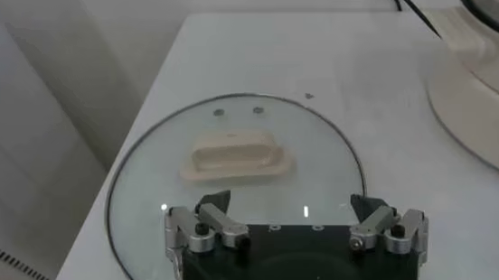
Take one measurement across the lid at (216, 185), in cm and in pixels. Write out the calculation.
Real size ≈ 28.6 cm
Edge pixels: (106, 227), (344, 137)
Size in the image = √((344 − 106)² + (227 − 137)²) = 254 px
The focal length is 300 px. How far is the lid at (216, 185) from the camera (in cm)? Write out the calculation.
Depth = focal length × real size ÷ size in the image = 300 × 28.6 ÷ 254 = 33.8 cm
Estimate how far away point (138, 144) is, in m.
0.378
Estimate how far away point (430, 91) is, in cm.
42.6
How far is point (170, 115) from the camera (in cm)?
41.3
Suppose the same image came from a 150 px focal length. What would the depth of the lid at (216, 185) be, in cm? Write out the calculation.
Depth = focal length × real size ÷ size in the image = 150 × 28.6 ÷ 254 = 16.9 cm
